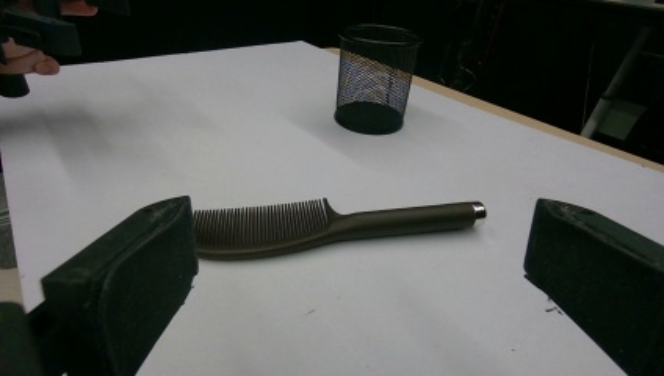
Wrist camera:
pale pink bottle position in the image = no pale pink bottle in view
the comb located at <329, 224> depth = 232 millimeters
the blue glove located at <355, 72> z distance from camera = not in view
